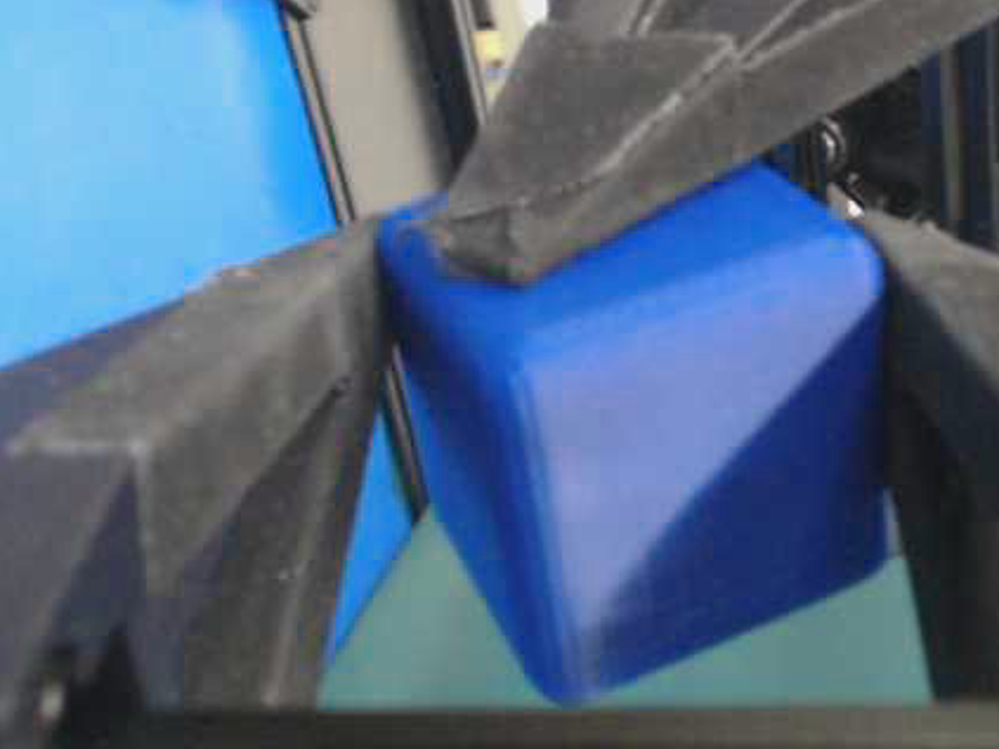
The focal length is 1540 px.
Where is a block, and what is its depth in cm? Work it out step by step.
Position in the image: (650, 428)
Endpoints: (629, 233), (680, 658)
Size in pixels = √((680 - 629)² + (658 - 233)²) = 428 px
True size ≈ 4.0 cm
Distance from the camera = focal length × true size / size in pixels = 1540 × 4.0 / 428 = 14.4 cm
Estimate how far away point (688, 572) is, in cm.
13.9
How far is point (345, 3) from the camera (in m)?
0.679
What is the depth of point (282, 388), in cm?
12.1
